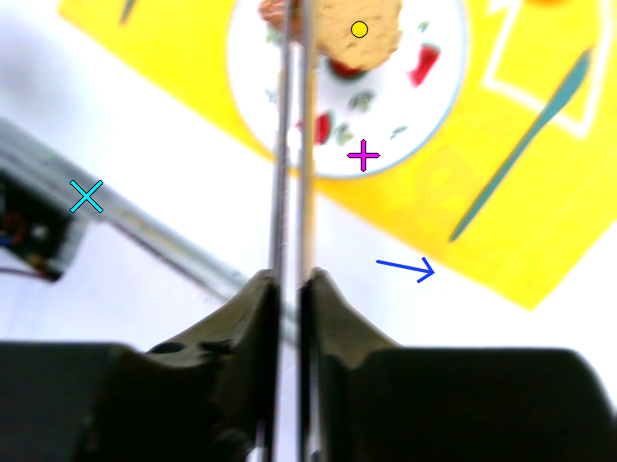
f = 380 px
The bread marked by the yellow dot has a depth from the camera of 0.190 m.
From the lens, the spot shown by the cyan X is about 0.446 m away.
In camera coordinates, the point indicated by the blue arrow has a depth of 0.379 m.
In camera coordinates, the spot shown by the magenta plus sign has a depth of 0.350 m.
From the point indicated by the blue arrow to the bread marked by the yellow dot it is 0.256 m.
